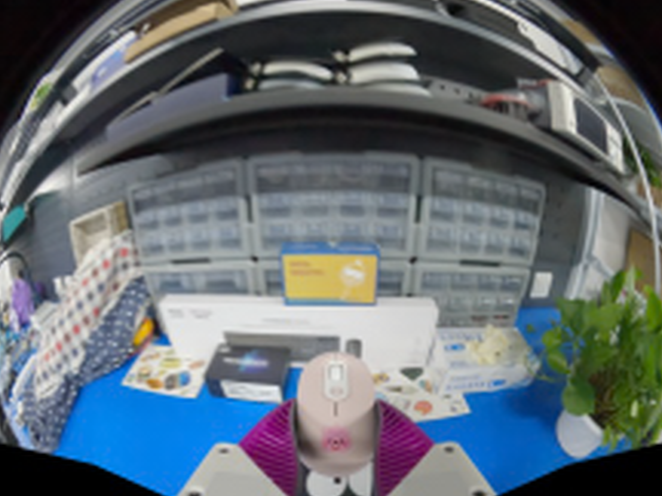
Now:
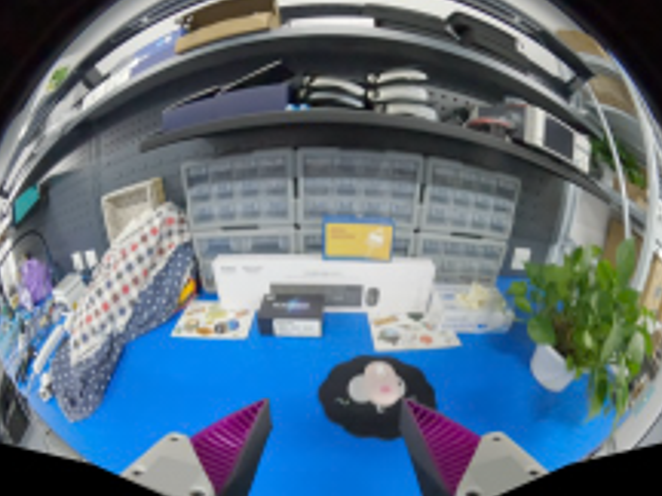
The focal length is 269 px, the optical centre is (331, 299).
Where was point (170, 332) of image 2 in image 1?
[121, 379]
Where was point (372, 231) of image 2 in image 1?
[348, 263]
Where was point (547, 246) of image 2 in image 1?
[569, 268]
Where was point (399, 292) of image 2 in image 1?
[390, 343]
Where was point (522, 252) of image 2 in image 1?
[543, 278]
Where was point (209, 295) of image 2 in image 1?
[167, 339]
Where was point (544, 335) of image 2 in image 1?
[581, 402]
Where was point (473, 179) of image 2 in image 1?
[487, 186]
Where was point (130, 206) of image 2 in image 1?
[98, 233]
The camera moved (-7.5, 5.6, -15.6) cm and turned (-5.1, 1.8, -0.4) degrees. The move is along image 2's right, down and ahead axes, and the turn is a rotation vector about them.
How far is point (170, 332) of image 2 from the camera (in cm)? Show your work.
Match in image 1: (121, 379)
Lens distortion: too large to triangulate
Depth by eye ≈ 60.1 cm
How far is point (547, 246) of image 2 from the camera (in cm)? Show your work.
Match in image 1: (569, 268)
Lens distortion: too large to triangulate
Depth by eye ≈ 78.5 cm
